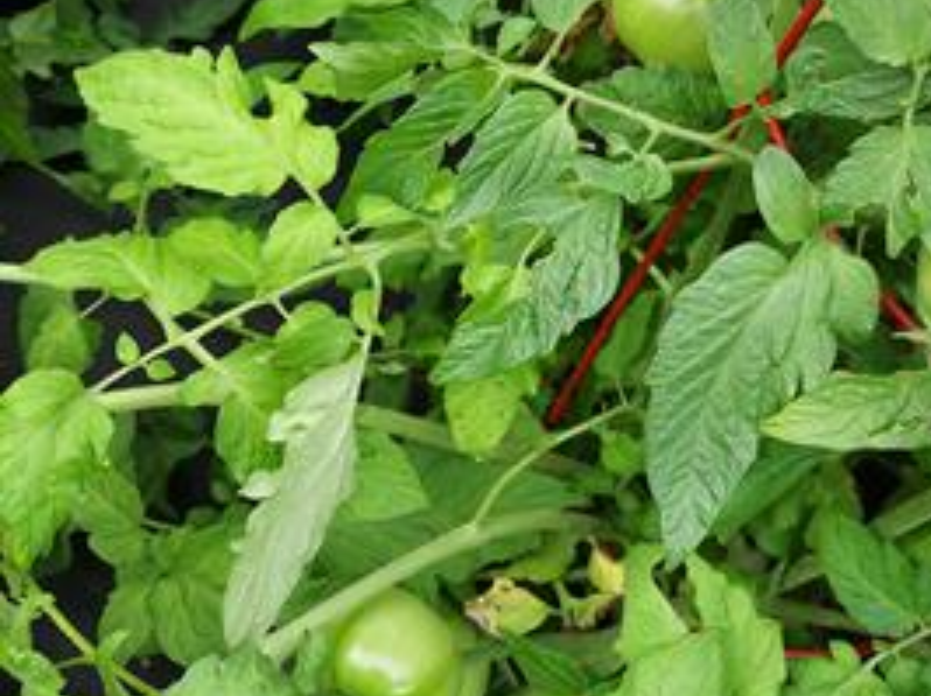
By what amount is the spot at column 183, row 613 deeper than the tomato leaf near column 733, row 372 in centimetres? 17.2 centimeters
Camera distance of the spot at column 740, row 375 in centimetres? 75.5 centimeters
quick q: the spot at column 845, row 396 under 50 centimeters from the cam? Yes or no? No
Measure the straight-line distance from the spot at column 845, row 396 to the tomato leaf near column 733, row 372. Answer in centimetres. 5.1 centimeters
